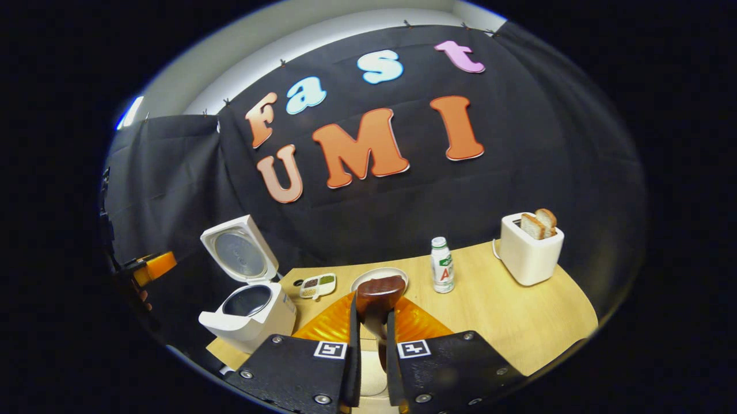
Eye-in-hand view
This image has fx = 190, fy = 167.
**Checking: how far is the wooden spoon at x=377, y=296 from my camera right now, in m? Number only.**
0.099

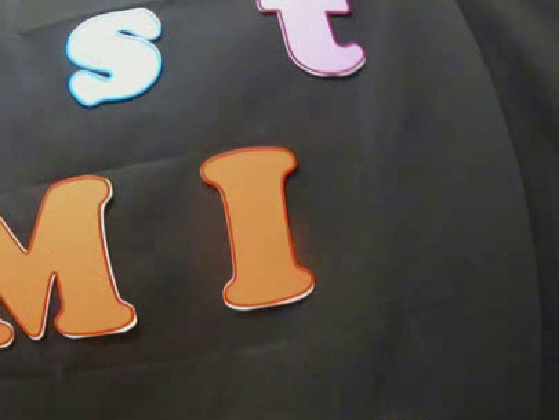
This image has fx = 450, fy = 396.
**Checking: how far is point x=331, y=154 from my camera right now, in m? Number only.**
0.832

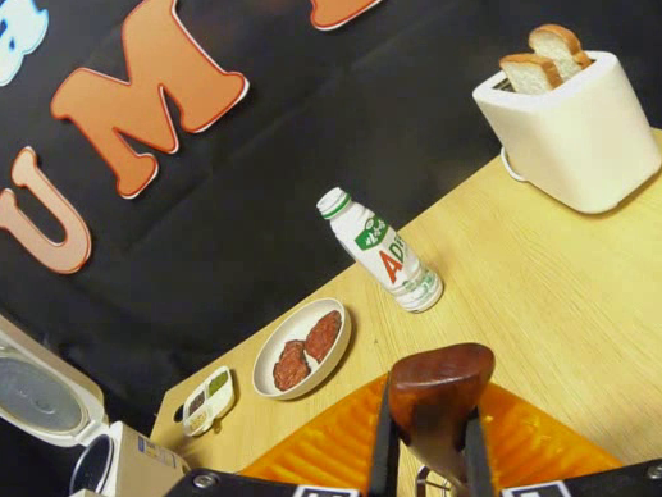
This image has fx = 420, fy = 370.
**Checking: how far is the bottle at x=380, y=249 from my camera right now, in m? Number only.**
0.453

